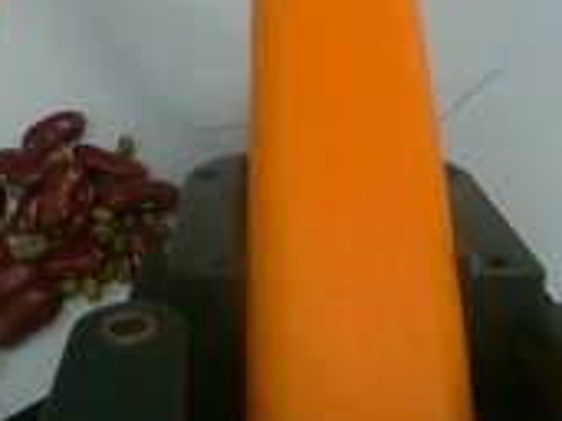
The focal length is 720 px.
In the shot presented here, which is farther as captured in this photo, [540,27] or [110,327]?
[540,27]

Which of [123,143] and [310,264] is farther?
[123,143]

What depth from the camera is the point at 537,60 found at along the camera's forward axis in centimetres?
18.3

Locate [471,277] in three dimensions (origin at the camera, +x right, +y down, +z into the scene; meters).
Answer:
(0.021, 0.007, 0.079)

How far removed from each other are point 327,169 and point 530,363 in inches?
1.17

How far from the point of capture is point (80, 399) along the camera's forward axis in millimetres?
62

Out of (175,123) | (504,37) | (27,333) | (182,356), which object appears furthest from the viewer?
(504,37)

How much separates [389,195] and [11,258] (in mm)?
91

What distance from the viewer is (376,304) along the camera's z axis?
0.076 m

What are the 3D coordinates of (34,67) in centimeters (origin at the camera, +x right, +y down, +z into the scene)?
(-5.8, -3.4, 16.5)

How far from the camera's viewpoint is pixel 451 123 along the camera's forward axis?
6.76 inches

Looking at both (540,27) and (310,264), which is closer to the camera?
(310,264)

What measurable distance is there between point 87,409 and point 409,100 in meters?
0.052

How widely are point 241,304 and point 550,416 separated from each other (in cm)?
3.3

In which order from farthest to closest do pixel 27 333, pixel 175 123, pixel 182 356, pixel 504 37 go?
pixel 504 37 → pixel 175 123 → pixel 27 333 → pixel 182 356

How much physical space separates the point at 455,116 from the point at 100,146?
8.4cm

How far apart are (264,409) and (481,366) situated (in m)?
0.025

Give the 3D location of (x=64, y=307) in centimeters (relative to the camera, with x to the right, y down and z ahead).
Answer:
(-4.3, 1.9, 14.3)

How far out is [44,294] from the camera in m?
0.140

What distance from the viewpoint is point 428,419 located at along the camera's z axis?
70 millimetres

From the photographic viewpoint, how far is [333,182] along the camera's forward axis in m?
0.082

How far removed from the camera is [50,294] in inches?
5.53

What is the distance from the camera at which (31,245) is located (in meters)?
0.143
